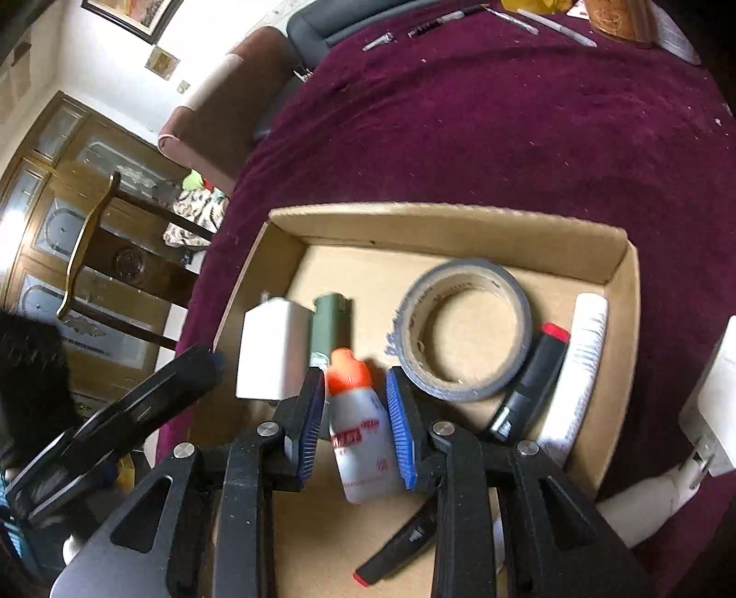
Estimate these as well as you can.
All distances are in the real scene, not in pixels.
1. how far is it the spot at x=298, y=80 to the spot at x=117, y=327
approximately 128.2 cm
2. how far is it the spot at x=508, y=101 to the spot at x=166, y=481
approximately 25.6 cm
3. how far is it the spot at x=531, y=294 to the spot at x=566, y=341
approximately 2.7 cm
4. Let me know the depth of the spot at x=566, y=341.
approximately 8.0 cm
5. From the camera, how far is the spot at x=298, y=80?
approximately 103.6 cm
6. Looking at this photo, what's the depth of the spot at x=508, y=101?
approximately 13.6 cm
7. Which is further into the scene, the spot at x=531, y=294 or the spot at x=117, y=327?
the spot at x=117, y=327
